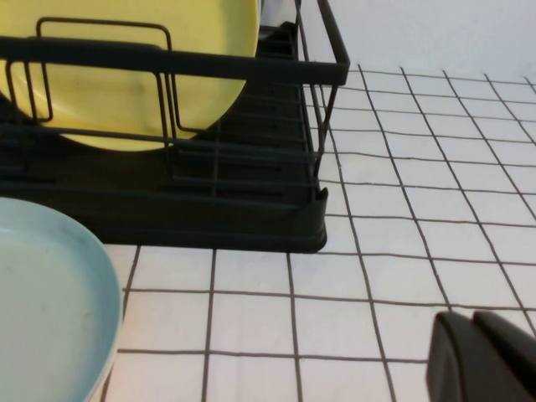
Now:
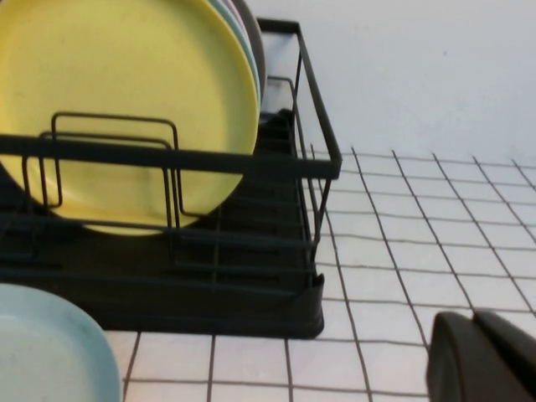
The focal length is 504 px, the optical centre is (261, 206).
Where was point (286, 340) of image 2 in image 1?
[288, 253]
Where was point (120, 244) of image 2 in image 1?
[116, 160]
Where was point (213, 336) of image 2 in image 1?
[213, 249]
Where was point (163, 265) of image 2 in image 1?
[161, 180]
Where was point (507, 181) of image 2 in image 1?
[519, 99]
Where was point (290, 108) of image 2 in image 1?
[293, 20]
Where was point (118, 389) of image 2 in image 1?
[119, 299]
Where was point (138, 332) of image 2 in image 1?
[138, 246]
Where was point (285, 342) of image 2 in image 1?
[287, 255]
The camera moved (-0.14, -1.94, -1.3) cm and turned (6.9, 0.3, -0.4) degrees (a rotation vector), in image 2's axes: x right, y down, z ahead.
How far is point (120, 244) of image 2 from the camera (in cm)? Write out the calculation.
Same point in image 1: (116, 160)
Lens distortion: small
Corrected for the turn = (116, 160) rotated by (-6.9, -0.3, 0.4) degrees = (114, 220)
Disparity in y = 220 - 244 = -24 px
Pixels from centre = 220 - 206 = 14 px
Depth = (focal length · move down - pixels from centre · move ahead) / disparity = (504 · (-1.94) - 14 · (-1.3)) / (-24) = (-977.76 - (-18.2)) / (-24) = -959.56 / (-24) = 40.0 cm
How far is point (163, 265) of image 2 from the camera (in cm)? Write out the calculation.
Same point in image 1: (161, 180)
Lens distortion: small
Corrected for the turn = (161, 180) rotated by (-6.9, -0.3, 0.4) degrees = (158, 240)
Disparity in y = 240 - 265 = -25 px
Pixels from centre = 240 - 206 = 34 px
Depth = (focal length · move down - pixels from centre · move ahead) / disparity = (504 · (-1.94) - 34 · (-1.3)) / (-25) = (-977.76 - (-44.2)) / (-25) = -933.56 / (-25) = 37.3 cm
